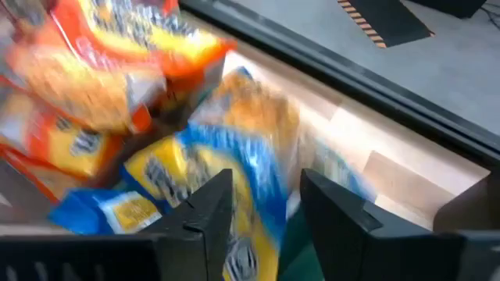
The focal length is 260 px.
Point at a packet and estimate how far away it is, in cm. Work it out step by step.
Position in the image: (73, 149)
Endpoints: (44, 164), (64, 120)
Size in pixels = √((64 − 44)² + (164 − 120)²) = 48 px
Real size ≈ 3.2 cm
Distance from the camera = focal length × real size ÷ size in pixels = 260 × 3.2 ÷ 48 = 17.3 cm
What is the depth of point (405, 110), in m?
0.294
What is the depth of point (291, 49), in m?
0.325
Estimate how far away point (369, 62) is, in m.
1.572
